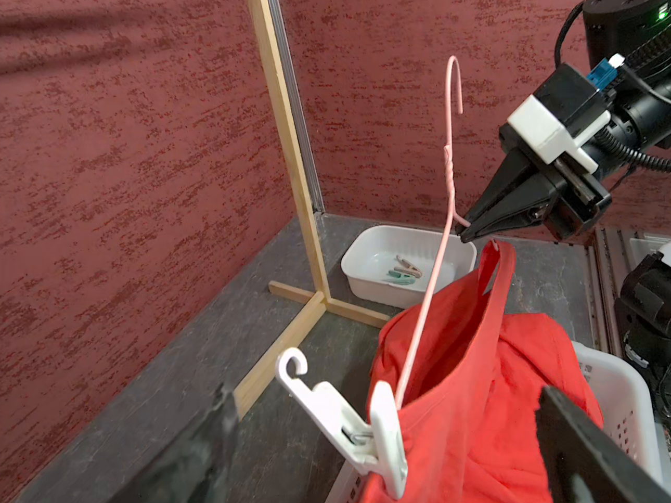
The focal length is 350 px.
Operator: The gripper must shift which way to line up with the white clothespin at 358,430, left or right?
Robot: Left
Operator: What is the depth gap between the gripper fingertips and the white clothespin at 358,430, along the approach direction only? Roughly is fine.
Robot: 1 in
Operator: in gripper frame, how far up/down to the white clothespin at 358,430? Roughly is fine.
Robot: Down by 2 in
